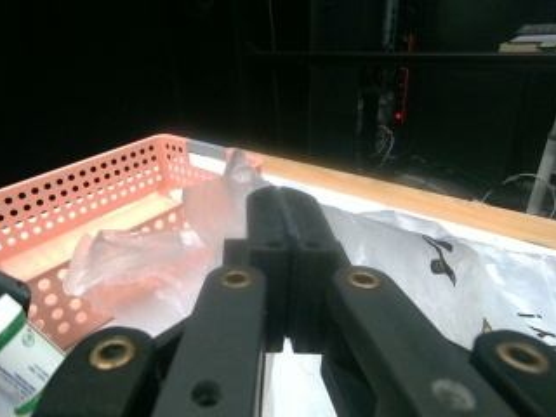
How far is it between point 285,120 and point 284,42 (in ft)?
0.979

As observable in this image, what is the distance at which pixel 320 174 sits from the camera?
23.50 inches

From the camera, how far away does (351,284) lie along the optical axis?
0.245 feet

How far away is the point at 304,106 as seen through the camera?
58.55 inches

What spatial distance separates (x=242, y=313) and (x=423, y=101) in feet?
6.639

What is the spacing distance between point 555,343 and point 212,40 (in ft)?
4.529

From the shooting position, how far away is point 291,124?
1.554 m

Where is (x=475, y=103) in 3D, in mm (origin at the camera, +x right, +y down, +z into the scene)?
(824, -442, 1649)

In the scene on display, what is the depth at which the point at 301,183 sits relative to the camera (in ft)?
1.862

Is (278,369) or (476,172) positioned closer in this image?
(278,369)

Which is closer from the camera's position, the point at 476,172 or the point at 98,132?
the point at 98,132

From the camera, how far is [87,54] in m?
1.098

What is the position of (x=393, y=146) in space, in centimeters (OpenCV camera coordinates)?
(58.9, -31.7, 199.2)

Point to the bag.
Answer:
(237, 174)

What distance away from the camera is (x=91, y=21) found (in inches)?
42.70

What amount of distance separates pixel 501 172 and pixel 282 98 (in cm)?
95.0

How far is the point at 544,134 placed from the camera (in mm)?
1444

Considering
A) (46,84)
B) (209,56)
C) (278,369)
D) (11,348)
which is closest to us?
(11,348)
